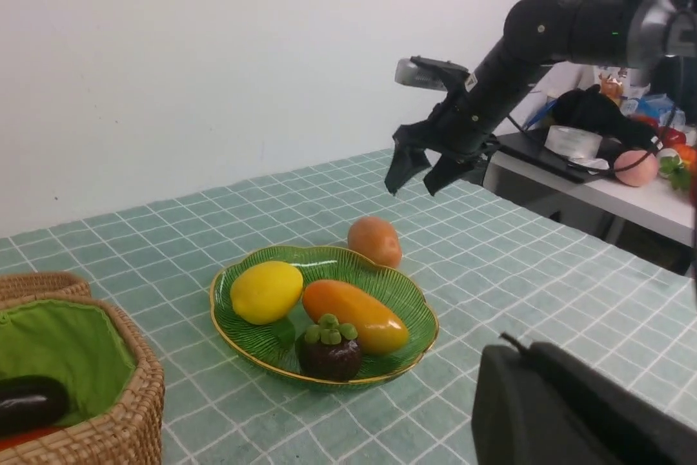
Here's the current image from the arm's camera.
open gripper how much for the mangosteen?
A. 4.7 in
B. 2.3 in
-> B.
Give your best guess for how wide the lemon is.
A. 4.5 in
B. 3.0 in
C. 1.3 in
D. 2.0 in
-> B.
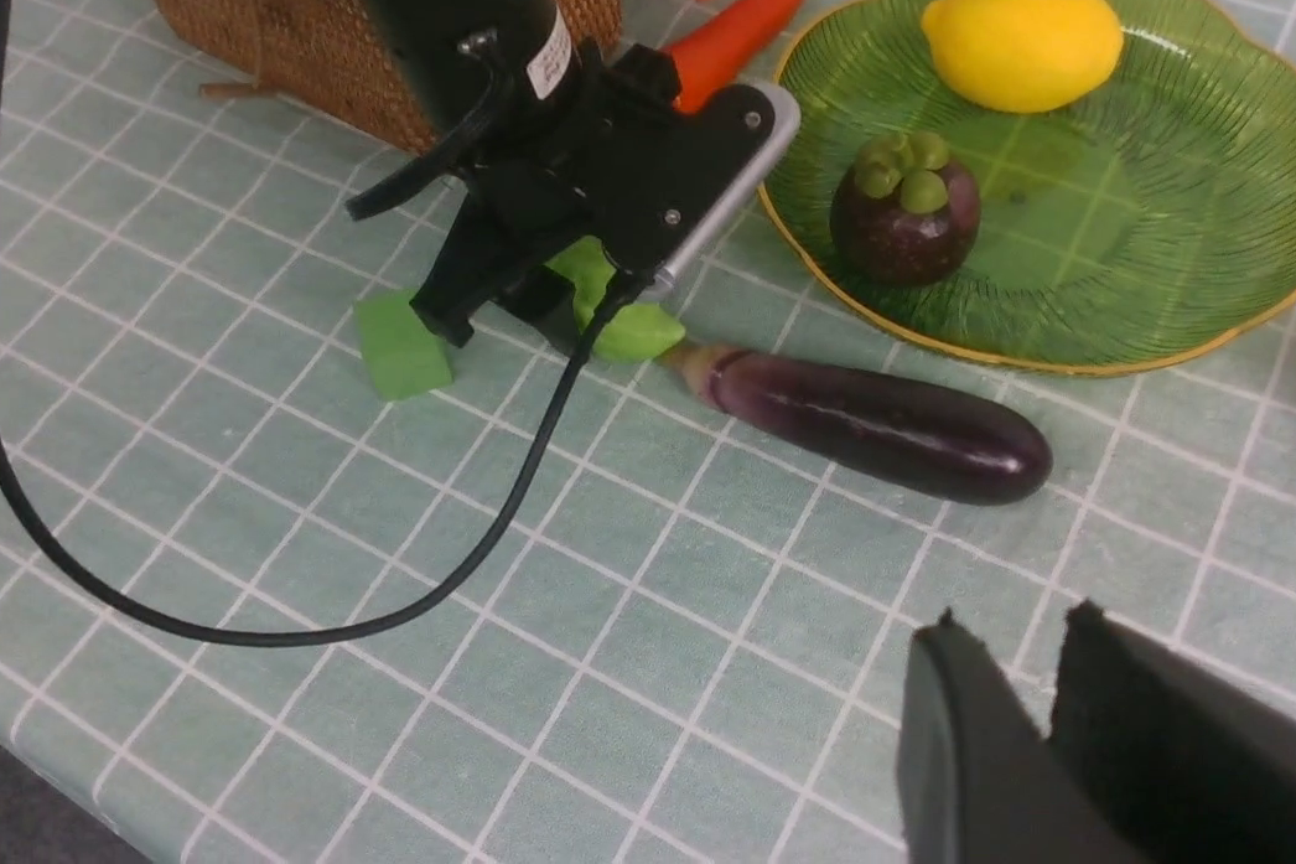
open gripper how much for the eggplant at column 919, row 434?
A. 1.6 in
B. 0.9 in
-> A.
